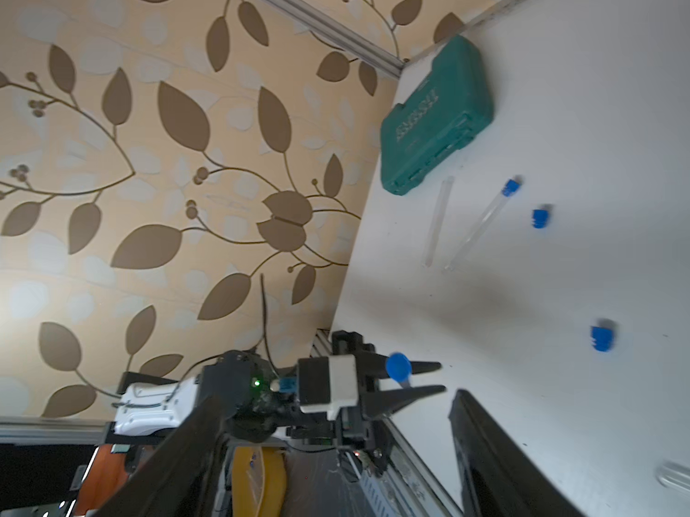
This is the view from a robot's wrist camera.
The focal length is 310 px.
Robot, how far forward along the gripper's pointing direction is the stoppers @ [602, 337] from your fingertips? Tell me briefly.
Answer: About 16.5 centimetres, forward only.
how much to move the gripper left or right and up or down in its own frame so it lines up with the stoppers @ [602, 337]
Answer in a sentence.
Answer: You'd move 26.0 centimetres right and 12.9 centimetres down.
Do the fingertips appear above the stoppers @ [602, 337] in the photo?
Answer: No.
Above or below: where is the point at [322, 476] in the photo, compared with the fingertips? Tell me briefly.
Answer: In the photo, the point at [322, 476] is below the fingertips.
